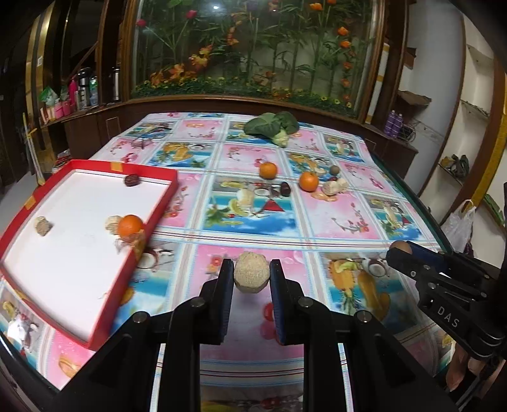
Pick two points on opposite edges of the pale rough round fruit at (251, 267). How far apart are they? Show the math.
Actual size ~ 2.5 cm
Edges: (250, 292), (253, 252)
Size in the image = sqrt((253 - 250)**2 + (292 - 252)**2) = 40 px
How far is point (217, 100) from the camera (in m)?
1.110
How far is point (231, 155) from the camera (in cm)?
39.9
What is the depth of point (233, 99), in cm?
111.0
